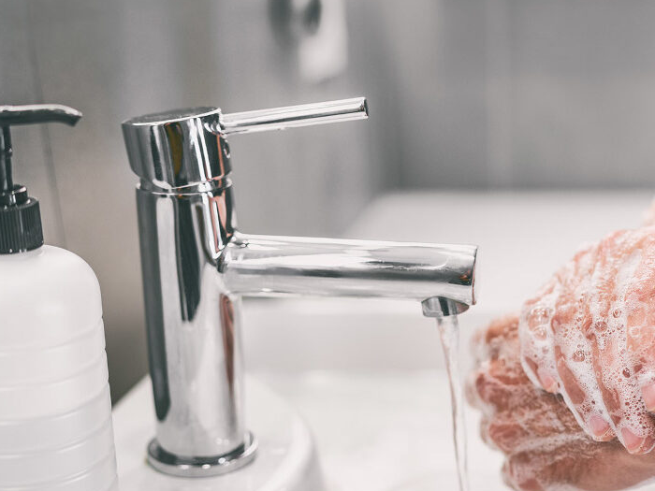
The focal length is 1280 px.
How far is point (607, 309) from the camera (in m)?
0.585
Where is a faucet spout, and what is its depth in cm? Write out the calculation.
Pixel: (350, 268)
Endpoints: (220, 262), (473, 274)
Span in the image = sqrt((473 - 220)**2 + (274 - 262)**2) = 253 px
Actual span ~ 11.1 cm
Depth = focal length * actual span / span in the image = 1280 * 11.1 / 253 = 56.2 cm
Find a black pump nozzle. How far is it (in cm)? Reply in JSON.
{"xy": [2, 194], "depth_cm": 50.1}
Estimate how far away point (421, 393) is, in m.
0.815
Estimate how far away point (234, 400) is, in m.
0.604
